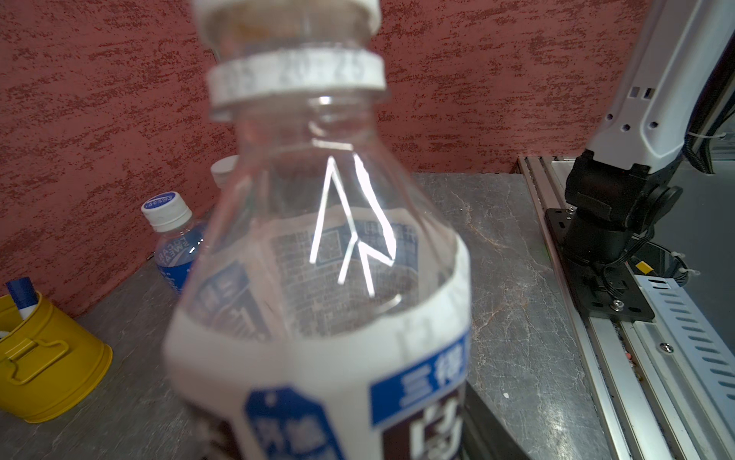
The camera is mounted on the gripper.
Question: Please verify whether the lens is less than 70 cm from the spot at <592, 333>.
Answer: yep

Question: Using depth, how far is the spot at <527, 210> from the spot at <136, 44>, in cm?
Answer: about 80.2 cm

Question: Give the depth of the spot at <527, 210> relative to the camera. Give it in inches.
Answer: about 18.7 in

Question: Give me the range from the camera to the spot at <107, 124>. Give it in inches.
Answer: about 18.4 in

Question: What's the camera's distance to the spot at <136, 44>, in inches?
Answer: about 19.7 in

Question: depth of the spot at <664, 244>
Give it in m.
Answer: about 0.358 m

